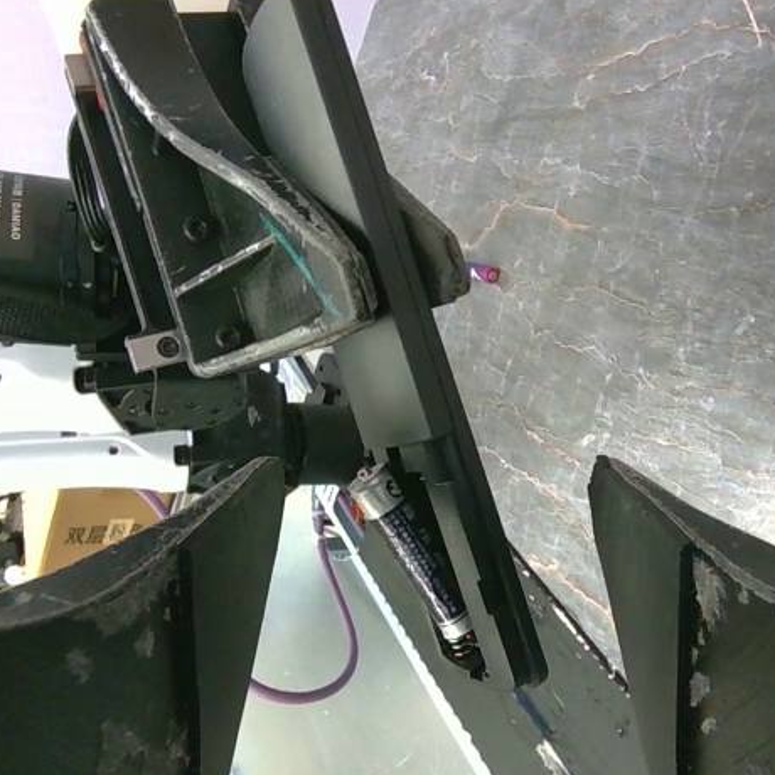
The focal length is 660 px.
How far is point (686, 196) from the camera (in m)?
0.323
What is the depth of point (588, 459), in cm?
35.8
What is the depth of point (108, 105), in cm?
17.3
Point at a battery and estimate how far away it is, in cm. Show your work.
Location: (373, 489)
Edge pixels: (360, 470), (470, 636)
Size in pixels = sqrt((470 - 360)^2 + (636 - 470)^2) = 199 px
Physical size: about 4.4 cm
Depth = focal length * physical size / size in pixels = 660 * 4.4 / 199 = 14.6 cm
